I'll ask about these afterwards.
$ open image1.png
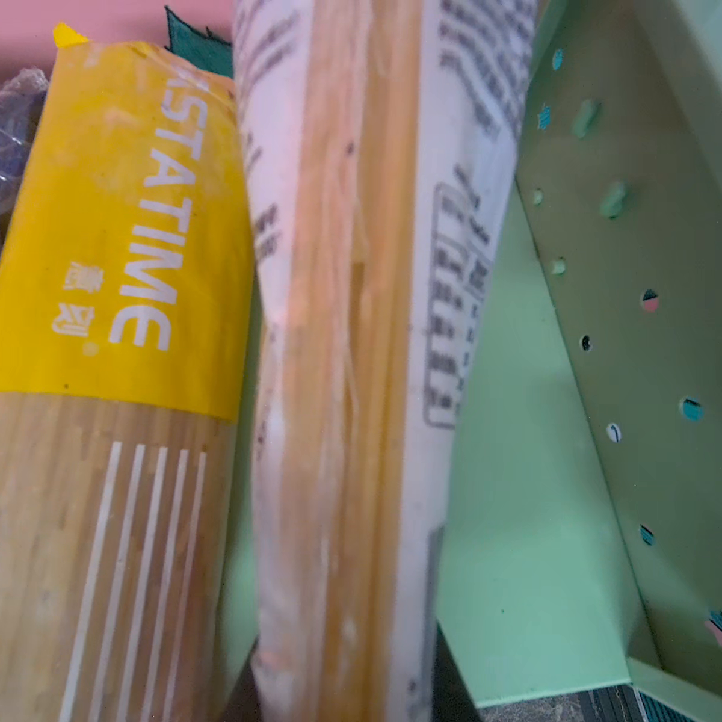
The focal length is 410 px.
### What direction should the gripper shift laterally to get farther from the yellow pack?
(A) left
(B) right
(B)

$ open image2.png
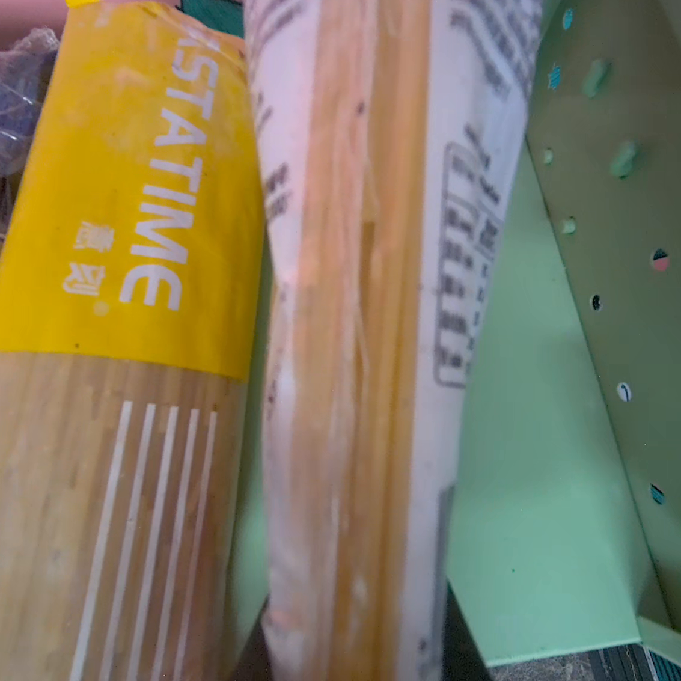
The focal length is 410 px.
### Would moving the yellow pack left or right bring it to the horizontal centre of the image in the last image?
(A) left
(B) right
(B)

